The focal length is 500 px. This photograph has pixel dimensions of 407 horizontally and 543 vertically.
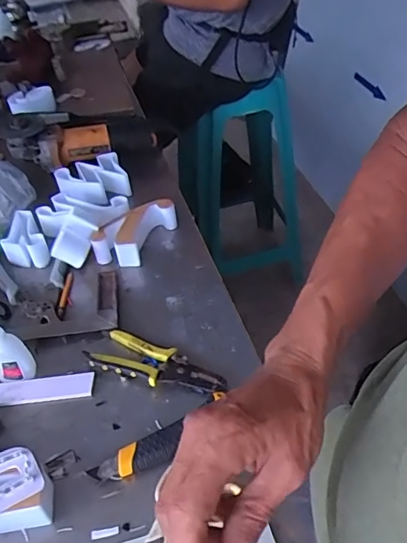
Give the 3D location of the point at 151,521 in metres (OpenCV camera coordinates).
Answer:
(-0.049, 0.236, 0.461)

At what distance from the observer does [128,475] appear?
49.0 centimetres

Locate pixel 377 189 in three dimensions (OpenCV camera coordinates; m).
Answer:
(0.132, -0.062, 0.380)

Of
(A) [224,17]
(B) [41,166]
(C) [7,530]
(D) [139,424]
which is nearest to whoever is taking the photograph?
(C) [7,530]

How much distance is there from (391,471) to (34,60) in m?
1.256

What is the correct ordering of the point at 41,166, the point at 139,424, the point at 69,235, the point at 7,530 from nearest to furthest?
1. the point at 7,530
2. the point at 139,424
3. the point at 69,235
4. the point at 41,166

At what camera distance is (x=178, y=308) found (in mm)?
670

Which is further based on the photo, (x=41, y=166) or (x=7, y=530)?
(x=41, y=166)

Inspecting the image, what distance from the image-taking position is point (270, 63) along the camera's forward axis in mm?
1293

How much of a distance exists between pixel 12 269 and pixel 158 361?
29.0cm

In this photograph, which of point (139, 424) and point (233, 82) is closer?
point (139, 424)

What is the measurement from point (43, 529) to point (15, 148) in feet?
2.089

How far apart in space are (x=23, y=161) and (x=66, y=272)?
29.0cm

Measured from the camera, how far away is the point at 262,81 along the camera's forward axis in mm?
1282

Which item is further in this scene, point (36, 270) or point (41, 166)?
point (41, 166)

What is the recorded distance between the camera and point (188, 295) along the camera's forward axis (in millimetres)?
685

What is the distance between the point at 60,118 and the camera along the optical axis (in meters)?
0.975

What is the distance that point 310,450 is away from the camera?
28.3cm

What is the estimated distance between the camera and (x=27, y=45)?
1150 mm

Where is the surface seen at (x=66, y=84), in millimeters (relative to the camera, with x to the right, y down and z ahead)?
(-300, -408, 1138)

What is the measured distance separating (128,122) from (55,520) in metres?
0.744

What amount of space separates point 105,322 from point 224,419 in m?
0.398

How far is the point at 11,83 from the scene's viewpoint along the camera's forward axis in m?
1.103
